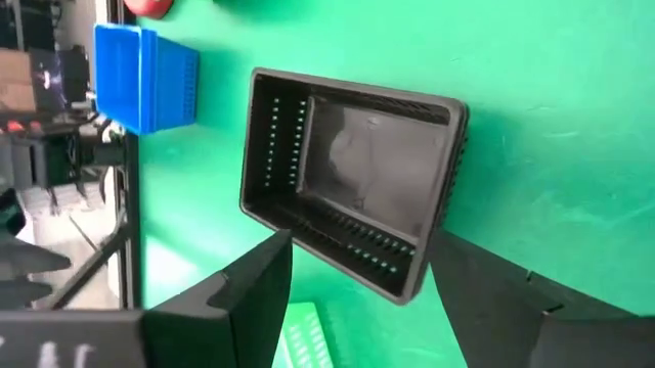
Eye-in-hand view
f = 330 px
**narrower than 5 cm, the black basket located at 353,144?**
No

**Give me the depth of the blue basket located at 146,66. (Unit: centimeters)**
35.0

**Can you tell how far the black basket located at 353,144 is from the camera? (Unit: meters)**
0.263

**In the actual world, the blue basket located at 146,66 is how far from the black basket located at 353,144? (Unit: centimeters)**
24.9

